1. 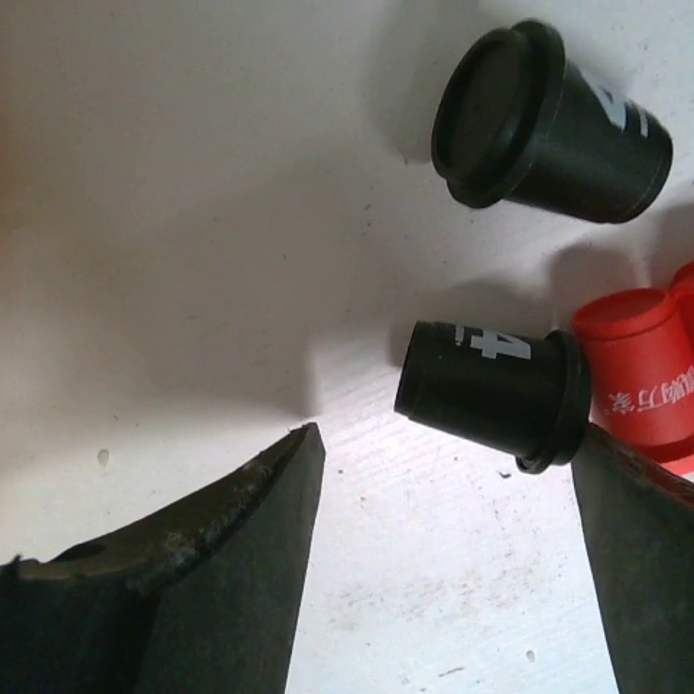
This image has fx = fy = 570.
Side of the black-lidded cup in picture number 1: right.
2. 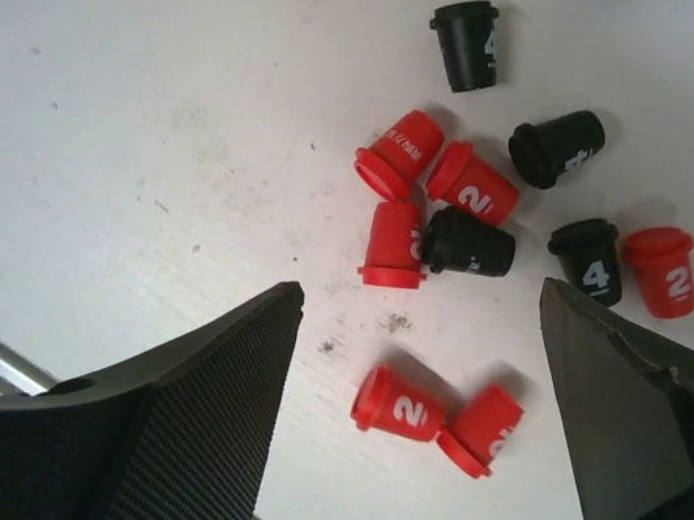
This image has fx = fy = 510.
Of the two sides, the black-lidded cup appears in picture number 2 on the right.
